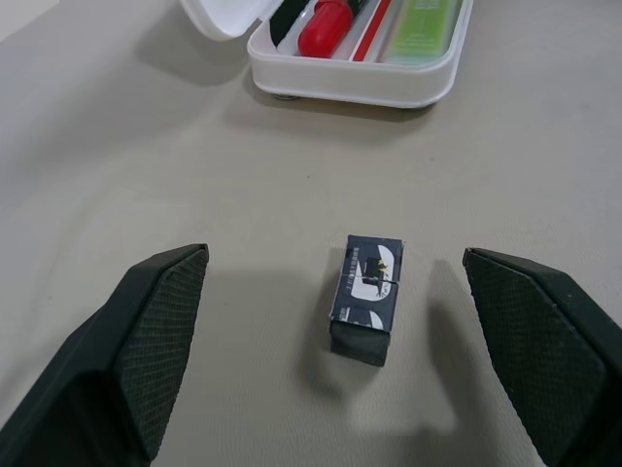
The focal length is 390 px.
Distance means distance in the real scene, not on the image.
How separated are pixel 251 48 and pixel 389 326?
13.8 centimetres

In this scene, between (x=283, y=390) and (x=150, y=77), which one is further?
(x=150, y=77)

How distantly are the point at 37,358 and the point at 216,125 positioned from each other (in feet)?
0.392

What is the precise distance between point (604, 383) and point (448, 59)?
126 millimetres

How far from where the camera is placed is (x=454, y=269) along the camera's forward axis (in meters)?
0.122

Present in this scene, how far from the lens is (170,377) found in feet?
0.245

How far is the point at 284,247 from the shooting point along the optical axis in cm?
13.7

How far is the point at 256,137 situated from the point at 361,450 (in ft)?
0.433

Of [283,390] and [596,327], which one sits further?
[283,390]

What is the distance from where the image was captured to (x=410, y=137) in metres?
0.159

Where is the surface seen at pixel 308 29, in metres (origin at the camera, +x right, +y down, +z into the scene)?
(-0.001, -0.096, 0.177)

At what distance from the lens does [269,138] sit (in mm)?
173

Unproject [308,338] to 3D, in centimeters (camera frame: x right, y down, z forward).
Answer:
(-0.1, 3.1, 11.6)

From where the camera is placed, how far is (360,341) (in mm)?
102

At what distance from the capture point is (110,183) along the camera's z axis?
17.2cm

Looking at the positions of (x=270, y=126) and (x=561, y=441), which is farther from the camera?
(x=270, y=126)

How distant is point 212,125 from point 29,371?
0.124 meters

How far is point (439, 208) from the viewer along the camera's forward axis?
0.137m

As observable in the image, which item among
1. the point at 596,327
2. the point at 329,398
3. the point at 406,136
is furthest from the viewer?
the point at 406,136

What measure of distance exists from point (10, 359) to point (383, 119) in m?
0.168

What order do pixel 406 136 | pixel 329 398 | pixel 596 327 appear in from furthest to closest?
1. pixel 406 136
2. pixel 329 398
3. pixel 596 327

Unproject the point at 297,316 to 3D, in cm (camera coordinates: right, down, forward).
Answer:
(-0.4, 2.6, 12.1)

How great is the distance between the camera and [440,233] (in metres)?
0.131
